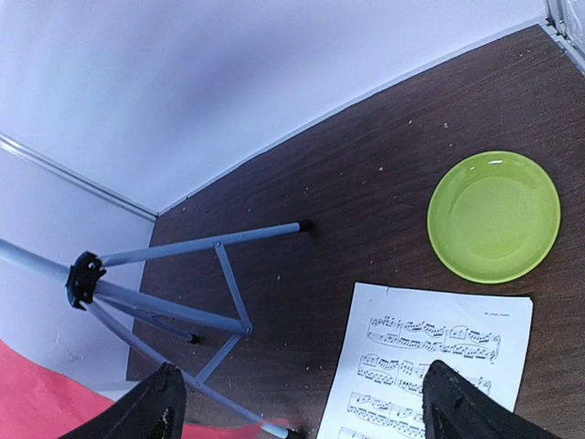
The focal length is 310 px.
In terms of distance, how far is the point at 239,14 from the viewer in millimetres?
412

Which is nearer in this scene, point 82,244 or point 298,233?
point 298,233

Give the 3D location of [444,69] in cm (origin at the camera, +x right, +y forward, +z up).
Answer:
(23.6, 41.9, 23.5)

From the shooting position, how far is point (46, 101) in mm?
543

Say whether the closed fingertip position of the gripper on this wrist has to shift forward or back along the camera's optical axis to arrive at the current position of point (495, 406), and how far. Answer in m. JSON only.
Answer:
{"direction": "back", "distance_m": 0.036}

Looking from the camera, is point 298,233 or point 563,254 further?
point 298,233

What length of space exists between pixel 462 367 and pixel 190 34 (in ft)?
1.984

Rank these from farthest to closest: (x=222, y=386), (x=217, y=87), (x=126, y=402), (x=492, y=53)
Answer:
1. (x=217, y=87)
2. (x=222, y=386)
3. (x=492, y=53)
4. (x=126, y=402)

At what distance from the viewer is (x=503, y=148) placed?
0.314 meters

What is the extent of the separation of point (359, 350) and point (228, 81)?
495 millimetres

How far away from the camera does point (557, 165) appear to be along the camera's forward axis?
0.853ft

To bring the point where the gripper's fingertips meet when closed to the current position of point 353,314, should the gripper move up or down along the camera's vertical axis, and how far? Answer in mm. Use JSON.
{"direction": "down", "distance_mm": 64}

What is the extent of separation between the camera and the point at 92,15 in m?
0.377

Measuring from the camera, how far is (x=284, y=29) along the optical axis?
43.5 centimetres

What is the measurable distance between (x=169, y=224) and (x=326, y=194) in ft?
1.861

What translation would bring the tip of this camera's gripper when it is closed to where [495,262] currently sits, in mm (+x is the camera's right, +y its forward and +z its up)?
(201, 178, 9)

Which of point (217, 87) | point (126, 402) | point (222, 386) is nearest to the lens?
point (126, 402)

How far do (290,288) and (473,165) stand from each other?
30.4 cm

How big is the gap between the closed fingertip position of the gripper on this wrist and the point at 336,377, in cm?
29.1

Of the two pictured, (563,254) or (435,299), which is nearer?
(563,254)

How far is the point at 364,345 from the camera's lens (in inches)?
13.36

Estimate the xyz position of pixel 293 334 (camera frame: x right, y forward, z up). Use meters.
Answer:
(-0.005, 0.415, -0.163)

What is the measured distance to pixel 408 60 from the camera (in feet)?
1.509

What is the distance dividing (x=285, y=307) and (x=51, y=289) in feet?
2.368

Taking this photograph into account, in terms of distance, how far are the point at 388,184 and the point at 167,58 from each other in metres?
0.441

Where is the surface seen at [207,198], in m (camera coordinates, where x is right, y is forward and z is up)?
(-0.226, 0.759, 0.049)

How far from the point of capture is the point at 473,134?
1.146ft
